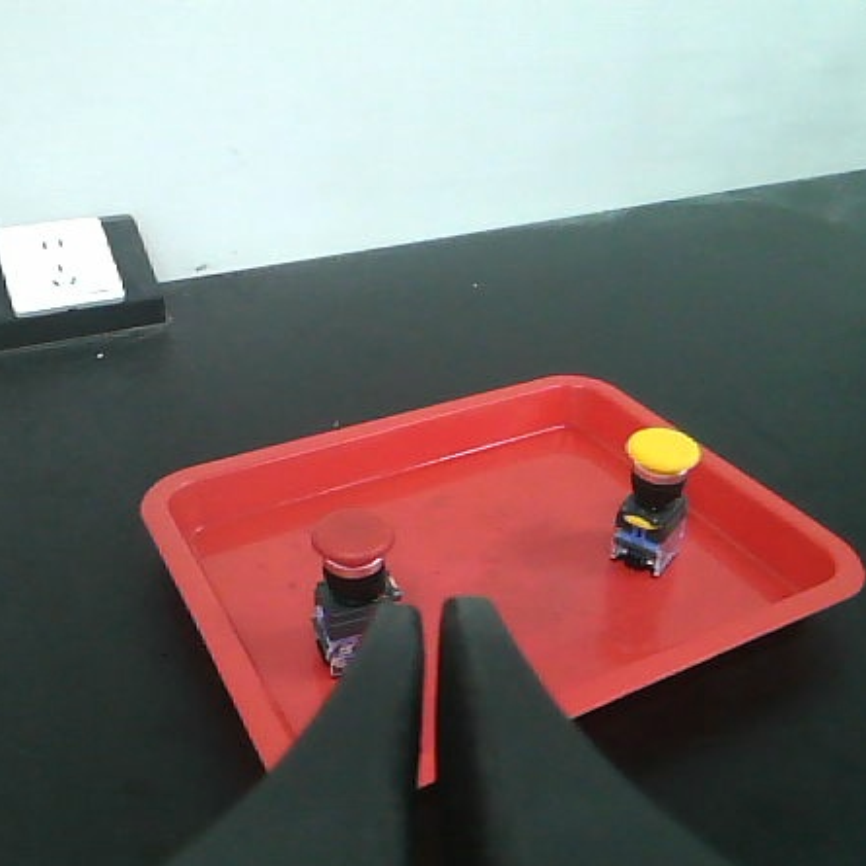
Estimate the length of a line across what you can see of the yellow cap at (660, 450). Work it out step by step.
Physical size: about 3.8 cm
Edge pixels: (627, 447), (699, 455)
Size in pixels = sqrt((699 - 627)^2 + (455 - 447)^2) = 72 px
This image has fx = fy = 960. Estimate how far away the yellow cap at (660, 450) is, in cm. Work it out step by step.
Depth = focal length * physical size / size in pixels = 960 * 3.8 / 72 = 50.7 cm
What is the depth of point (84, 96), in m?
0.786
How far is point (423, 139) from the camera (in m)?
0.953
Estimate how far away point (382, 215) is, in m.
0.970
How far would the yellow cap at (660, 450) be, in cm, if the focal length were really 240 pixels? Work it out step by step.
Depth = focal length * physical size / size in pixels = 240 * 3.8 / 72 = 12.7 cm
